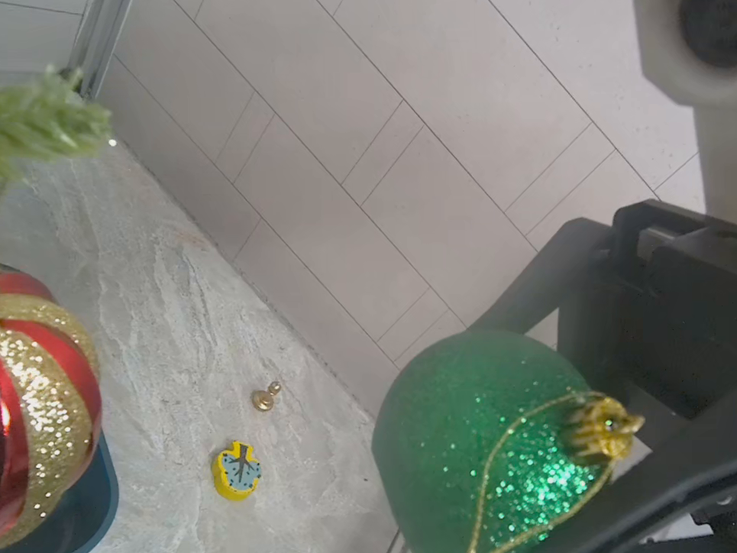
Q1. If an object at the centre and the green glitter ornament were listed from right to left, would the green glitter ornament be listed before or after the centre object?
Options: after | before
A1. before

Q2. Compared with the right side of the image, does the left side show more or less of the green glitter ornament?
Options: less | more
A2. less

